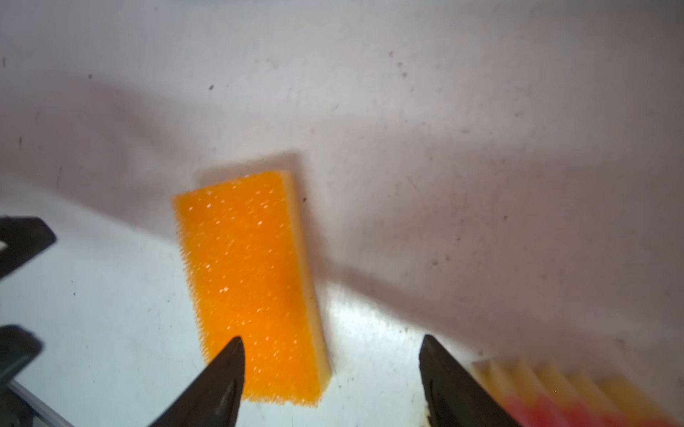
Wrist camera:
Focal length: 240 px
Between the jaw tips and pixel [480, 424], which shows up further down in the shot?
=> pixel [480, 424]
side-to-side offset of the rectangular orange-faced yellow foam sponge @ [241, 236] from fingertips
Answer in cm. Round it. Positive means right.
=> -5
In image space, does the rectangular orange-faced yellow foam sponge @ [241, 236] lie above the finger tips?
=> yes
